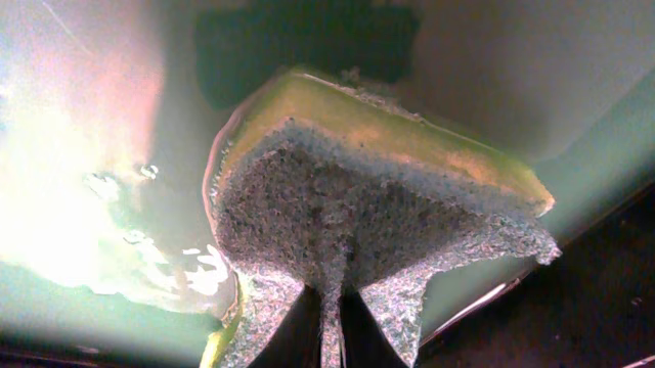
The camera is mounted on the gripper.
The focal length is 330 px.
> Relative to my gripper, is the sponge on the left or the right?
right
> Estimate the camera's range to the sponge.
roughly 6.9 cm
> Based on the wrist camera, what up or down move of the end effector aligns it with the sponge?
3.6 cm up
